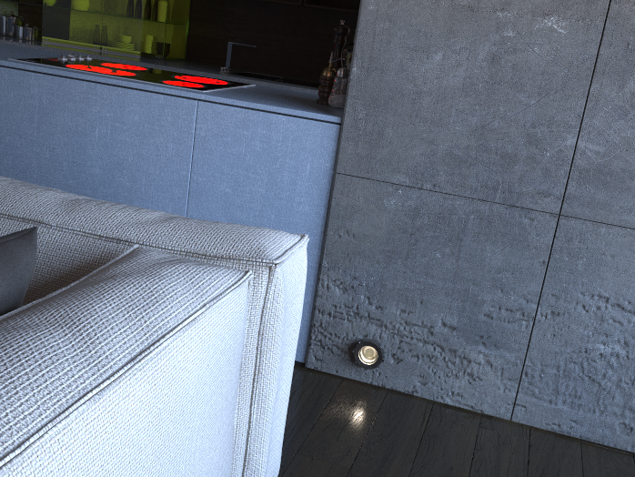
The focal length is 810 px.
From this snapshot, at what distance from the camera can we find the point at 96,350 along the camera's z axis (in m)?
1.12

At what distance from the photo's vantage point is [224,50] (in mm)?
5682

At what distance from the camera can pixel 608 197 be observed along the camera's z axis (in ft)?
7.62

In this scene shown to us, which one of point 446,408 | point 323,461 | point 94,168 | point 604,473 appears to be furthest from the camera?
point 94,168

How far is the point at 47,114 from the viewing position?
109 inches

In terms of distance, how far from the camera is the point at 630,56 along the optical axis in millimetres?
2230

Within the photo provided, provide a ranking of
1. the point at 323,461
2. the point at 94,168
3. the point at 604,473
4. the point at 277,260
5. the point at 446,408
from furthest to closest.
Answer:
the point at 94,168, the point at 446,408, the point at 604,473, the point at 323,461, the point at 277,260

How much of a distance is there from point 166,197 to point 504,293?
3.74ft

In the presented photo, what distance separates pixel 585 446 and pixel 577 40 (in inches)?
46.8

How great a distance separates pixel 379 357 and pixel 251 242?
1035 mm

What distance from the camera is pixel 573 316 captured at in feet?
7.94

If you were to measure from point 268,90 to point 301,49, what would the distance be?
2.64 meters

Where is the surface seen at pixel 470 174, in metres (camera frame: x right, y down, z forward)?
(0.45, -0.19, 2.41)

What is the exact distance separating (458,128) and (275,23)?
3.43m

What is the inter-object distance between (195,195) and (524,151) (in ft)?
3.47

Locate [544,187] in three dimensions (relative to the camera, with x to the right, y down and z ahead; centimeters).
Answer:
(65, -15, 236)

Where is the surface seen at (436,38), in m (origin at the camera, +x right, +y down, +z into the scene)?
(0.34, -0.57, 2.35)

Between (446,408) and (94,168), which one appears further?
(94,168)

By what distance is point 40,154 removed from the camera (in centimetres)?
281

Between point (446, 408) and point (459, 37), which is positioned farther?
point (446, 408)

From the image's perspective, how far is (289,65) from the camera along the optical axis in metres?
5.58

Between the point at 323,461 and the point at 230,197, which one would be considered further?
the point at 230,197

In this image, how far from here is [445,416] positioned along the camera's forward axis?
2517mm
